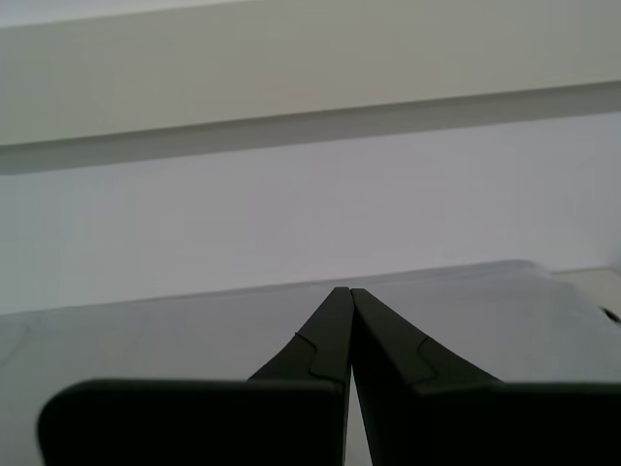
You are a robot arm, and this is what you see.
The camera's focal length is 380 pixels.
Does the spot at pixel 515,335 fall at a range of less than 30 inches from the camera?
Yes.
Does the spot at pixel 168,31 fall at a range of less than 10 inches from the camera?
No.
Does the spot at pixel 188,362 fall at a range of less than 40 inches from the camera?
Yes.
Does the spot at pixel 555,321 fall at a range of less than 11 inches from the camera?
No.
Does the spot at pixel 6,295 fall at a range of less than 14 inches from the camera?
No.
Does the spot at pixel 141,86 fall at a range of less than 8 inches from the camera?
No.
